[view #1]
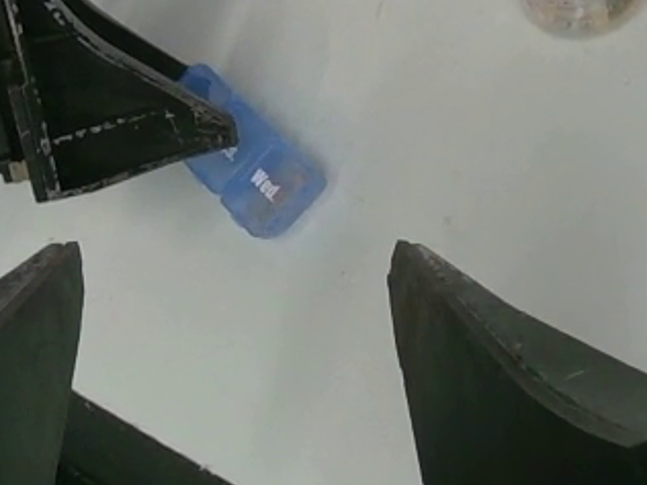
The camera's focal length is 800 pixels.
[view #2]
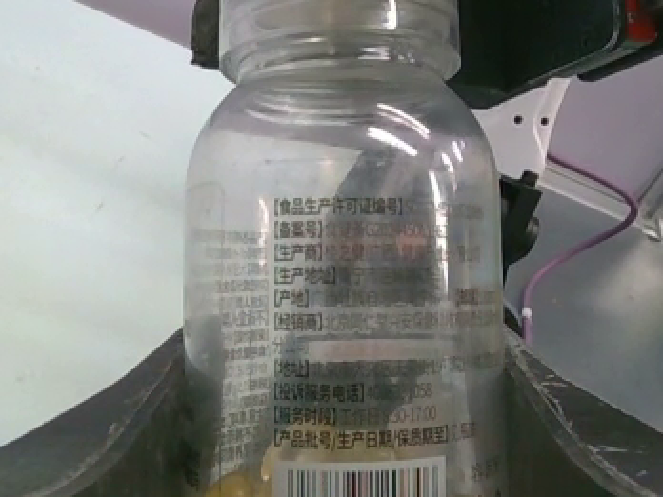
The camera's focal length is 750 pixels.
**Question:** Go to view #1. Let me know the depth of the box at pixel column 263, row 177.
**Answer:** About 13.6 inches.

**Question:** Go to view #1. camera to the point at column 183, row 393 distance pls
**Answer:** Depth: 14.3 inches.

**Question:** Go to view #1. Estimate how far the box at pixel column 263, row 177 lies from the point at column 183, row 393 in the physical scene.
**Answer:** roughly 4.1 inches

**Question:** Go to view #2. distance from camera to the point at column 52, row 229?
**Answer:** 21.2 inches or so.

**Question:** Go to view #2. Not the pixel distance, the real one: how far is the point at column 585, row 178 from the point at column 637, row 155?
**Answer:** About 2.4 inches, straight-line.

